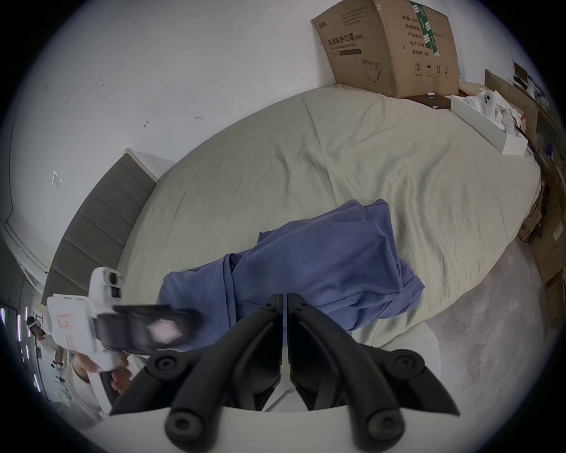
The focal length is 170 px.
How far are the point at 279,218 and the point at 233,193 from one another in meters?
0.17

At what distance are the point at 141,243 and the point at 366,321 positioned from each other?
0.76 m

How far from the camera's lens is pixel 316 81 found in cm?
80.7

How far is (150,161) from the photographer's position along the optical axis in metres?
0.96

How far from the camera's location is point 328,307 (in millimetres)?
156

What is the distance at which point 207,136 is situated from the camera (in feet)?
3.18

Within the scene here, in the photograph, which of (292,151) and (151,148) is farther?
(151,148)

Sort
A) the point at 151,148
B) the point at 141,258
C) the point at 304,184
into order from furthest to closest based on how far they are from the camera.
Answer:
the point at 151,148 > the point at 141,258 > the point at 304,184

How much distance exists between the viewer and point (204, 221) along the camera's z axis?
38.7 cm

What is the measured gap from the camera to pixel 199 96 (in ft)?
2.46

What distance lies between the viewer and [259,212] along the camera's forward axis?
321 millimetres

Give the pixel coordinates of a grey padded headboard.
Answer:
[100,227]

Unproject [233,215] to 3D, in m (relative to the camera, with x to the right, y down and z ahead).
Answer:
(-0.106, -0.024, 0.351)

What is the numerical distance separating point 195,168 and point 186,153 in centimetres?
52.7

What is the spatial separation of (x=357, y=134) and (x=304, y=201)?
0.811 ft

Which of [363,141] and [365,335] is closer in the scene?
[365,335]

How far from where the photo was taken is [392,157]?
0.27 m

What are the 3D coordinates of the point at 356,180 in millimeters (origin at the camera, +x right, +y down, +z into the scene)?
(132, -83, 274)
